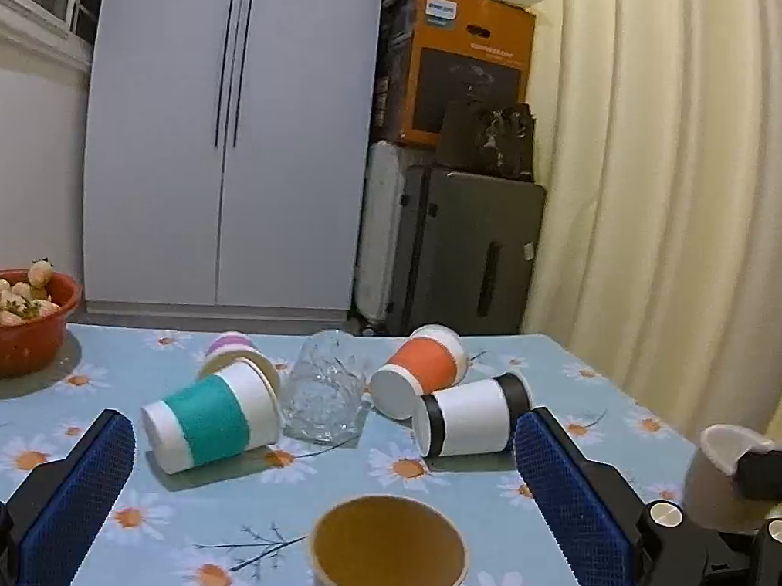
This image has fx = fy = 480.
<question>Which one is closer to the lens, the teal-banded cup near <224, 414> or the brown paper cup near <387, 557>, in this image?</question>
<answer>the brown paper cup</answer>
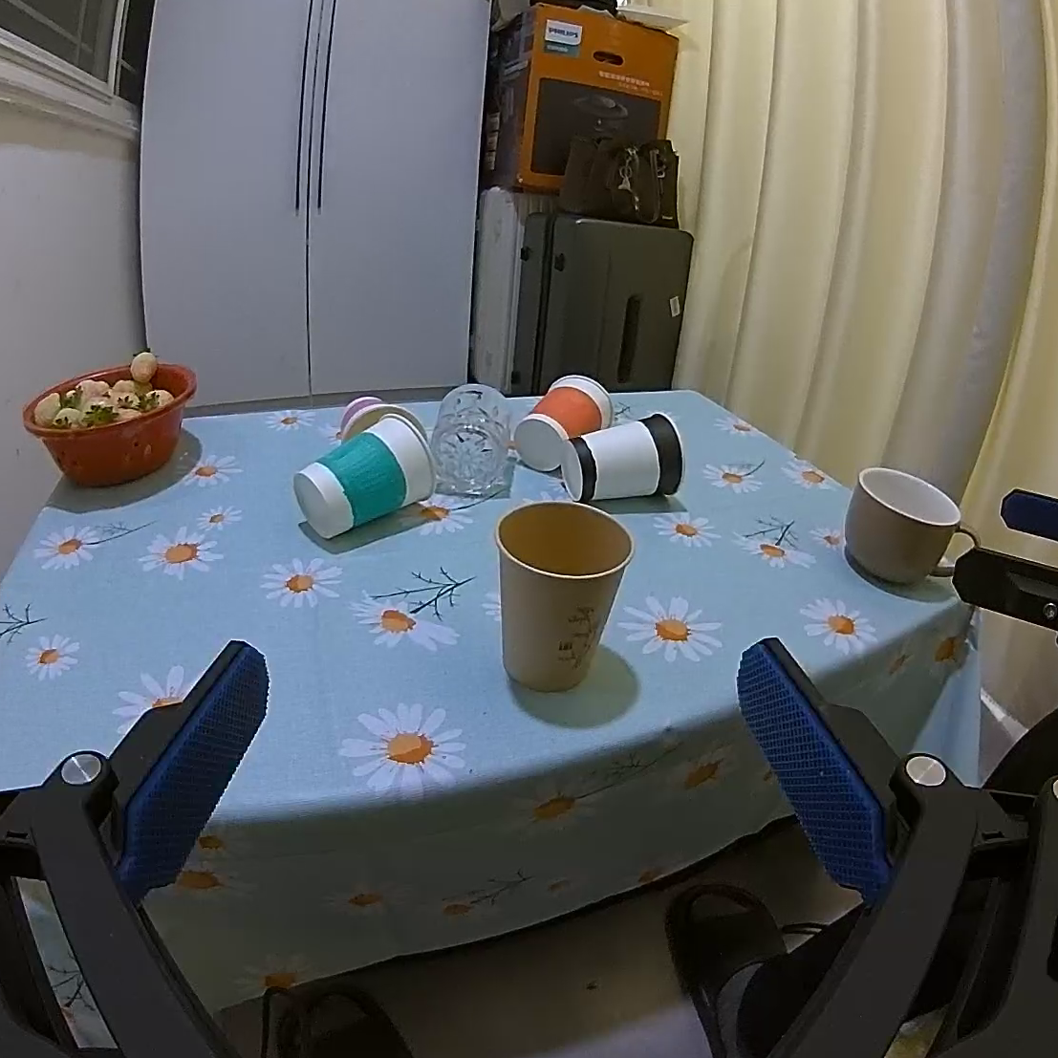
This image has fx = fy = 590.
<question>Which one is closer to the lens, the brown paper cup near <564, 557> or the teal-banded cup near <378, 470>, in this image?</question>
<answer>the brown paper cup</answer>
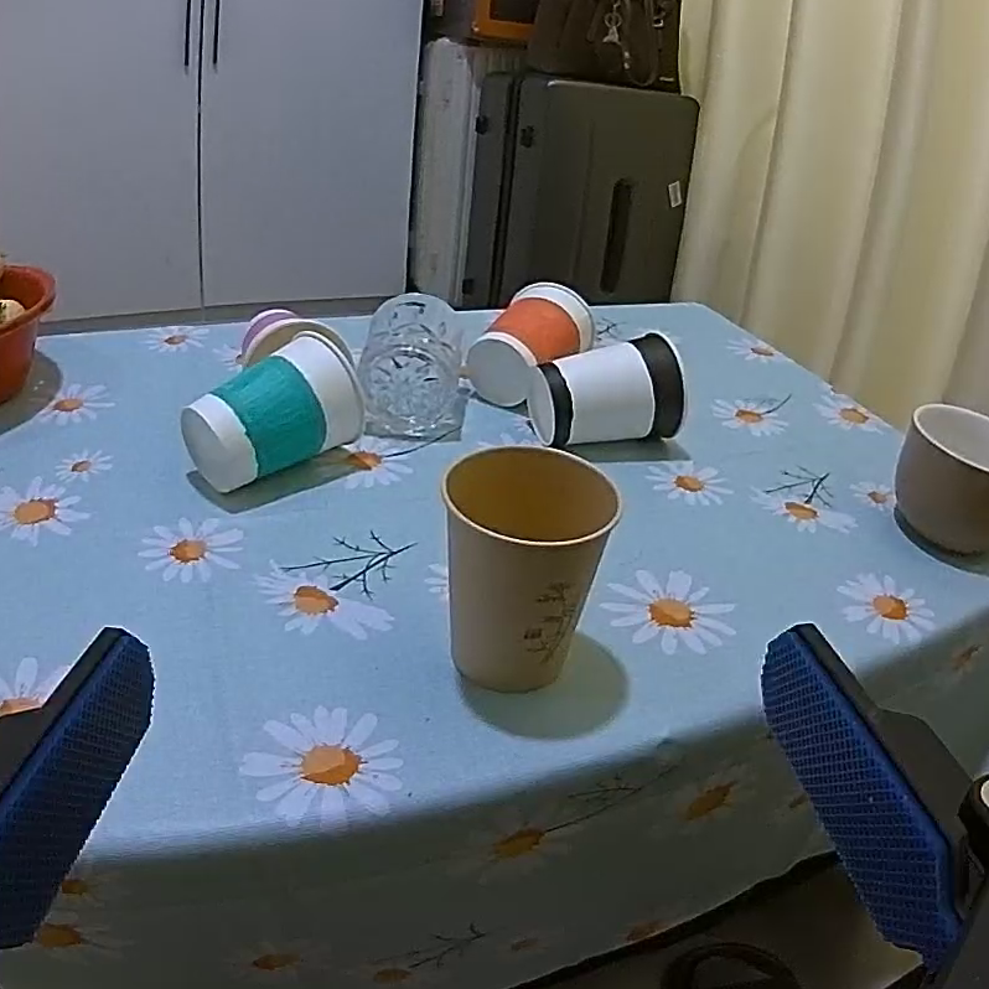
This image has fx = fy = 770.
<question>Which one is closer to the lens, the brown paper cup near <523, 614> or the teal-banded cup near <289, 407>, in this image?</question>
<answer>the brown paper cup</answer>
